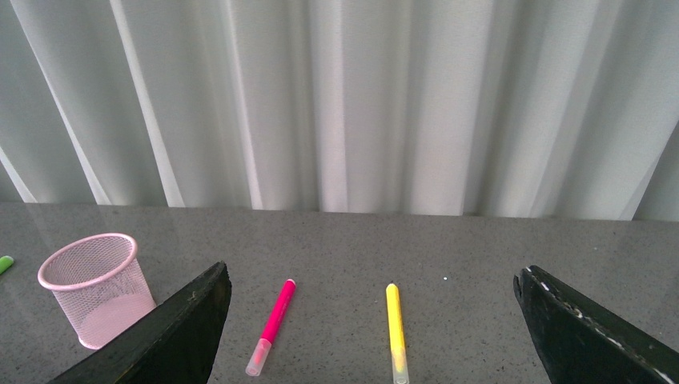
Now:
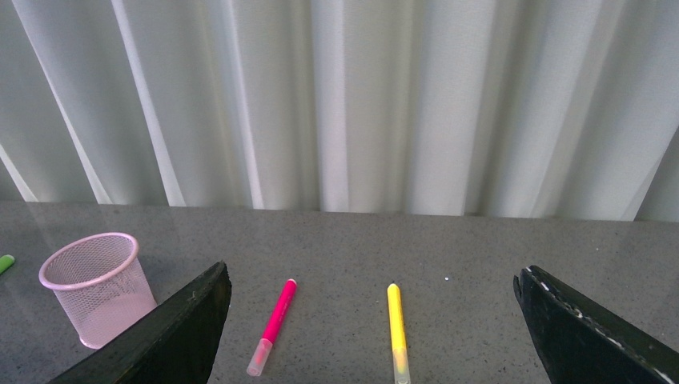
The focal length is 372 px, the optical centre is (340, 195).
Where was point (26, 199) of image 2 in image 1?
[25, 200]
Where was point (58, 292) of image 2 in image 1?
[57, 292]
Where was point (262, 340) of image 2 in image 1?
[261, 340]
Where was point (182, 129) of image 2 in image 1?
[181, 130]
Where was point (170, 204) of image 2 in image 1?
[170, 205]
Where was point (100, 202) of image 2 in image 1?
[99, 202]
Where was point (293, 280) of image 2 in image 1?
[292, 280]
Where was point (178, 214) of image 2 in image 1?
[178, 214]
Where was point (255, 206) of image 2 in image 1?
[254, 206]
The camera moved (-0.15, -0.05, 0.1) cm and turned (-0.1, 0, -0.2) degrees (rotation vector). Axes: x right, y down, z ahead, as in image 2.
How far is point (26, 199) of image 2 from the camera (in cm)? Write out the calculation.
In image 1: (25, 200)
Lens distortion: small
With the camera's turn undone = (25, 200) rotated by (0.1, 0, 0.2) degrees = (25, 198)
Shift in x = 25 - 26 = -1 px, too small to triangulate
Estimated depth ≈ 73.5 cm
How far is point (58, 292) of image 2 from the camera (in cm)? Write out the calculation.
In image 1: (57, 292)
Lens distortion: small
With the camera's turn undone = (57, 292) rotated by (0.1, 0, 0.2) degrees = (57, 290)
Shift in y = 290 - 292 = -2 px, too small to triangulate
Estimated depth ≈ 35.4 cm
